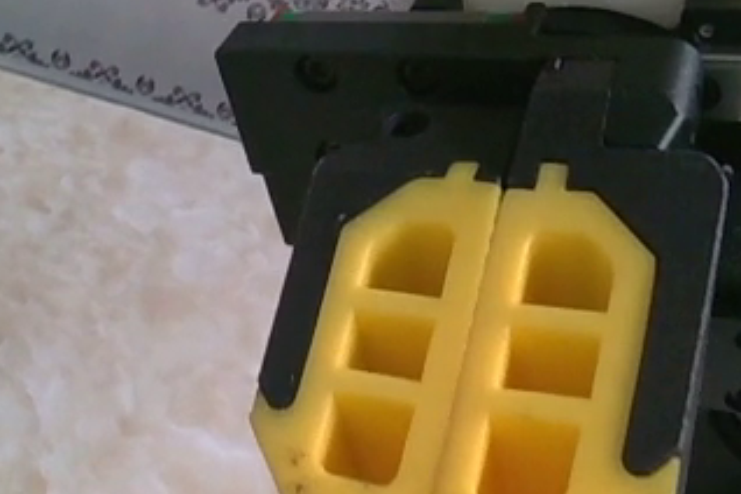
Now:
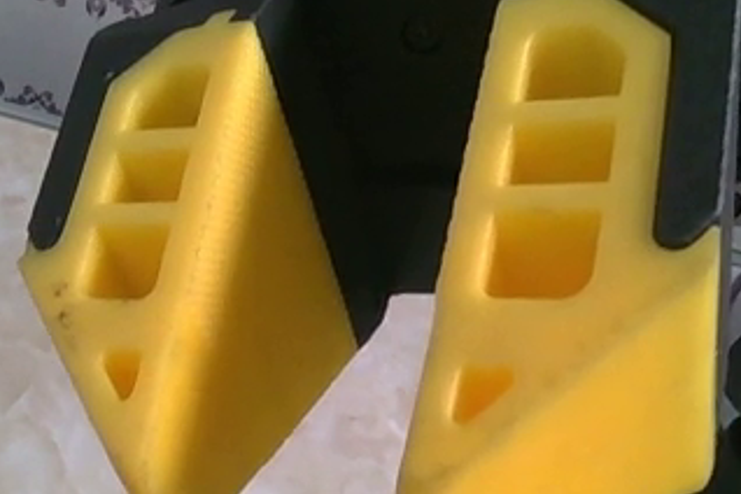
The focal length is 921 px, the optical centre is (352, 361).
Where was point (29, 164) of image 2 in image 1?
[7, 114]
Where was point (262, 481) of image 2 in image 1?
[238, 439]
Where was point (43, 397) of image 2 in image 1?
[18, 349]
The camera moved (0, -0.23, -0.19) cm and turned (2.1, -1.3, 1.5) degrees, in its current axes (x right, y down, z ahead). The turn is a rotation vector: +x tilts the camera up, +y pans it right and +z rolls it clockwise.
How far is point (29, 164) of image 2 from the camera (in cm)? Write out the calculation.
In image 1: (7, 114)
Lens distortion: small
With the camera's turn undone = (7, 114) rotated by (-2.1, 1.3, -1.5) degrees = (28, 160)
Disparity in y = 160 - 164 = -4 px, too small to triangulate
Depth: about 53.6 cm
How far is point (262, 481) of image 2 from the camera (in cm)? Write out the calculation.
In image 1: (238, 439)
Lens distortion: small
With the camera's turn undone = (238, 439) rotated by (-2.1, 1.3, -1.5) degrees = (261, 476)
Disparity in y = 476 - 481 = -5 px, too small to triangulate
Depth: about 42.5 cm
